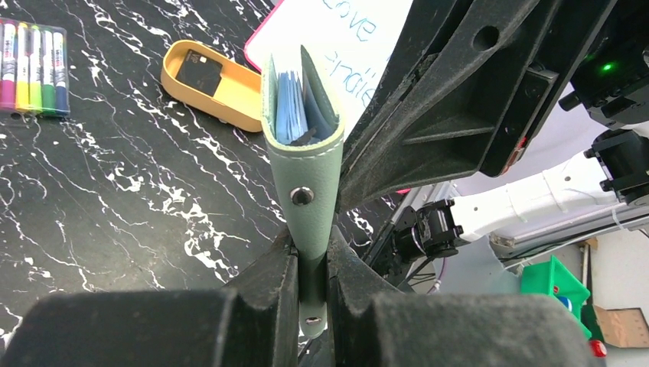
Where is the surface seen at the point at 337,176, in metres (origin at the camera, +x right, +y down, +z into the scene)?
(0.005, -0.003, 0.095)

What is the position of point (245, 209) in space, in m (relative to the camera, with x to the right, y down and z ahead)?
(-0.111, 0.034, 0.502)

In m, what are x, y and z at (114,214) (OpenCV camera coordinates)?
(-0.251, 0.034, 0.404)

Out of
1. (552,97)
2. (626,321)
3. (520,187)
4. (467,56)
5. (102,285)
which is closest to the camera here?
(467,56)

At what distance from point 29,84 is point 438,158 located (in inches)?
19.57

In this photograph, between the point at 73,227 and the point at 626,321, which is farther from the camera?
the point at 626,321

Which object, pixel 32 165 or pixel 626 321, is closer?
pixel 32 165

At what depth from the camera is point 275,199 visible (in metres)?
0.537

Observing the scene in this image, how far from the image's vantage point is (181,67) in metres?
0.517

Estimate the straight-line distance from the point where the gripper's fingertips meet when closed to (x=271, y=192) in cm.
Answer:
39.8

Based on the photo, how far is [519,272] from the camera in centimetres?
82.8

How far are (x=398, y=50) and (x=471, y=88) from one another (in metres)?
0.037

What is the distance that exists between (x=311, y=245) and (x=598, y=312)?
10.295 feet

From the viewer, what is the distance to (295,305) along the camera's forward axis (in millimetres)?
100

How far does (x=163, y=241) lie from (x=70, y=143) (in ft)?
0.556

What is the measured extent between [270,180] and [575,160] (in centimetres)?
43.4

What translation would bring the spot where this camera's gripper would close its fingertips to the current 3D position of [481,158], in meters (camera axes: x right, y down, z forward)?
(0.079, -0.031, 0.005)

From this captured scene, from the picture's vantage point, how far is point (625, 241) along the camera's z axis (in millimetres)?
2739

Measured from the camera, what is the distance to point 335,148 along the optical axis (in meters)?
0.086

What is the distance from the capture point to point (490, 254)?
2.608ft

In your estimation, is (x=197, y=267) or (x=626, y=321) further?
(x=626, y=321)

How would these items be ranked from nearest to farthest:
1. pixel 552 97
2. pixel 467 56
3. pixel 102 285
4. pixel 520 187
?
pixel 467 56, pixel 552 97, pixel 102 285, pixel 520 187

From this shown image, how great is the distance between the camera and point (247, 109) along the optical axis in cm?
58.4

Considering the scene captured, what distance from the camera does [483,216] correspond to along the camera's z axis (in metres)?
0.497

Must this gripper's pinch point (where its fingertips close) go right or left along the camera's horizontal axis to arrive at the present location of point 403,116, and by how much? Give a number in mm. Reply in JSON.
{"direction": "right", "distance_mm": 34}

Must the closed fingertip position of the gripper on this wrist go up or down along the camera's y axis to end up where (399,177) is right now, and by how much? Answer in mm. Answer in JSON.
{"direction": "up", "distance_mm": 22}

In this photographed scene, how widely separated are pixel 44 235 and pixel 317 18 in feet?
1.730
